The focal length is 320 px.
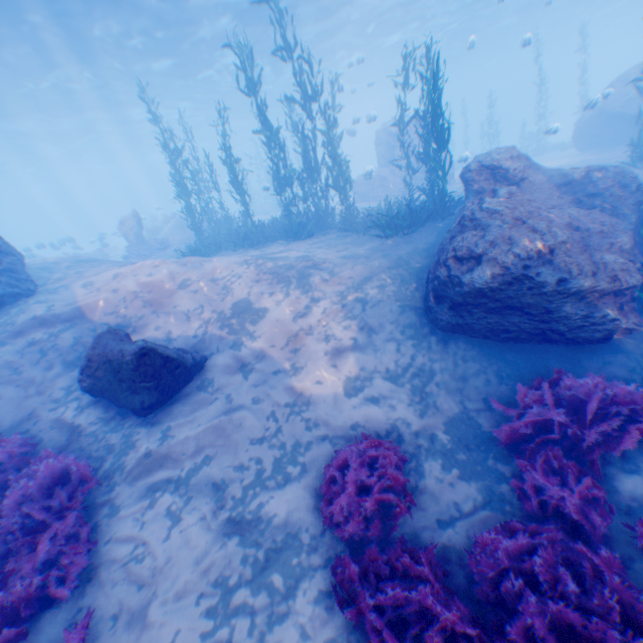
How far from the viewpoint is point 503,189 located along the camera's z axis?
24.8 ft

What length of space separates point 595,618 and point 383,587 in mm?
1876

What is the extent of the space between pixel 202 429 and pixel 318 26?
31262 millimetres

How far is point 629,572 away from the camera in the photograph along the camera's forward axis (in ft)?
11.1

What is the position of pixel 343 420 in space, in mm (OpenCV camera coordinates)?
(383, 1753, 5695)

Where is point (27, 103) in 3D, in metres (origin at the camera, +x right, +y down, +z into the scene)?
(-23.62, -17.48, 25.84)

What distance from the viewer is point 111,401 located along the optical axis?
638 cm

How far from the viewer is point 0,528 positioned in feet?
14.8

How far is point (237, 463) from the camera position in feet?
17.2

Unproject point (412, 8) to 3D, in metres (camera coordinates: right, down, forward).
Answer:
(7.25, -24.94, 25.62)

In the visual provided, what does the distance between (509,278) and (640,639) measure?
4.48 meters

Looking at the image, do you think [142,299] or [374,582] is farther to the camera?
[142,299]

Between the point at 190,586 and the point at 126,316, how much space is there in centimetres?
637

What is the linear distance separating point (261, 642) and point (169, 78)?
3646 centimetres

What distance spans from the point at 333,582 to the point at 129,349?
445 cm

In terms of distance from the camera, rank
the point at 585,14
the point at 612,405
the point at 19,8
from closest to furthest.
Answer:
1. the point at 612,405
2. the point at 19,8
3. the point at 585,14

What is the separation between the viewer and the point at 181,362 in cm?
615

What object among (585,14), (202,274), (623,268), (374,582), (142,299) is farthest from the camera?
(585,14)

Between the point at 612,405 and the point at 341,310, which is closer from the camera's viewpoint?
the point at 612,405

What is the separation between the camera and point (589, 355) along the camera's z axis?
18.1 ft

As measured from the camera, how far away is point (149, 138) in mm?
45500

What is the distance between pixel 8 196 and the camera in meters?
63.5

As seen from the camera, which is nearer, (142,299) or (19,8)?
(142,299)
